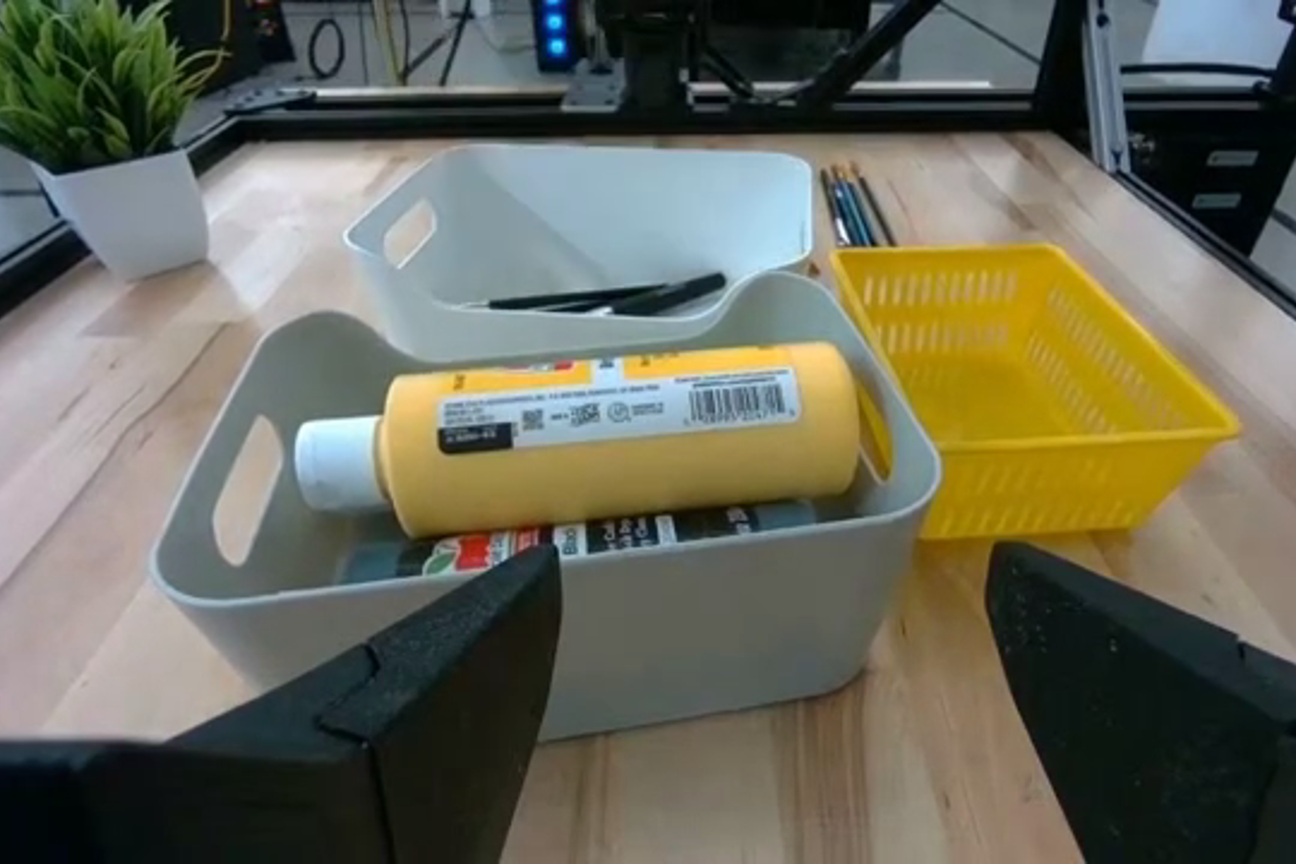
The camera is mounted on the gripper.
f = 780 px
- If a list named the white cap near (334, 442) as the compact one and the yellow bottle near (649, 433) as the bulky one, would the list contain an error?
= no
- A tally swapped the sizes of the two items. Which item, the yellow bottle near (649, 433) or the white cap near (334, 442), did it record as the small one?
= the yellow bottle
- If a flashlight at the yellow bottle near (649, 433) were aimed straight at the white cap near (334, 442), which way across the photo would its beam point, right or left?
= left
